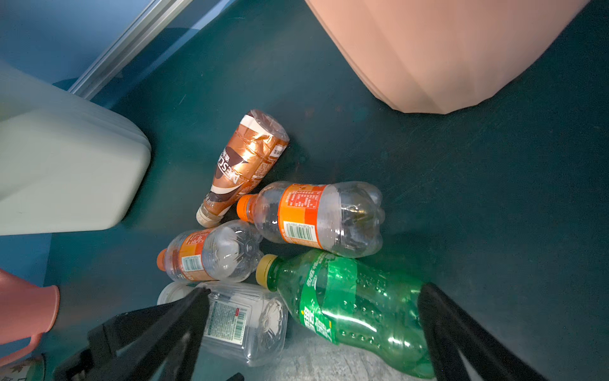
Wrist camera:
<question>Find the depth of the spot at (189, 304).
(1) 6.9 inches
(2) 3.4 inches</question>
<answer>2</answer>
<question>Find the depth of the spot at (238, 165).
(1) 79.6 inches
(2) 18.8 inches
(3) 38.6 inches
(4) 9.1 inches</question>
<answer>4</answer>
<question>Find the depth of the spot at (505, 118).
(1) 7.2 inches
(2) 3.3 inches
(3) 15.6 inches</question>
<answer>1</answer>
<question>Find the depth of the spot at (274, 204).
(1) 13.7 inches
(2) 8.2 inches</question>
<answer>2</answer>
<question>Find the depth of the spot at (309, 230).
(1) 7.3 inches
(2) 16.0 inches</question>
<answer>1</answer>
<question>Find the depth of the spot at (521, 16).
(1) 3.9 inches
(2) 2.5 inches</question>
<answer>1</answer>
